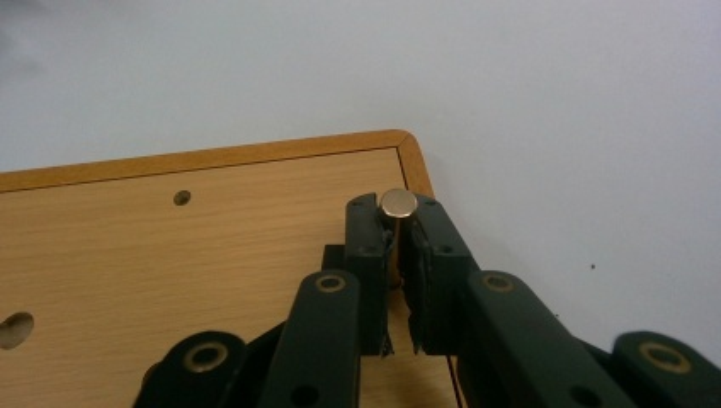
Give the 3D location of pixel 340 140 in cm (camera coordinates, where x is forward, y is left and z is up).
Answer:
(14.0, 0.7, 2.4)

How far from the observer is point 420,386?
0.271 ft

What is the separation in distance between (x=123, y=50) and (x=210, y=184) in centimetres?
13.1

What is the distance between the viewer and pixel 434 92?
0.598 feet

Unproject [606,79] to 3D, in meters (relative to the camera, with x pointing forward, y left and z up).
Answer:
(0.187, -0.126, 0.064)

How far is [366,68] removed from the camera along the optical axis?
19.2 cm

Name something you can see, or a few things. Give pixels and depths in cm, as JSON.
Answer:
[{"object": "wooden board", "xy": [170, 255], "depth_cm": 11.6}, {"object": "small brass-headed pin", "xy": [397, 203], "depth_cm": 9.0}]

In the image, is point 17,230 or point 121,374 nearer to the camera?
point 121,374

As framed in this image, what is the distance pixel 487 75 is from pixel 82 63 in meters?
0.213

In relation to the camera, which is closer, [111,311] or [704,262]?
[111,311]

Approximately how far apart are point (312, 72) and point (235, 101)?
41 millimetres

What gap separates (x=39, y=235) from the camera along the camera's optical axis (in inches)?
4.69

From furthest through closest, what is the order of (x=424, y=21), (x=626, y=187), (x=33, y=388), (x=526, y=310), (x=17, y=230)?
(x=424, y=21) > (x=626, y=187) > (x=17, y=230) > (x=33, y=388) > (x=526, y=310)

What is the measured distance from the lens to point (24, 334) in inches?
4.13

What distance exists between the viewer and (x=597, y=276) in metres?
0.134

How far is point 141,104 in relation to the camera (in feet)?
0.593

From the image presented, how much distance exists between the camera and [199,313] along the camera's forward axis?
107 millimetres
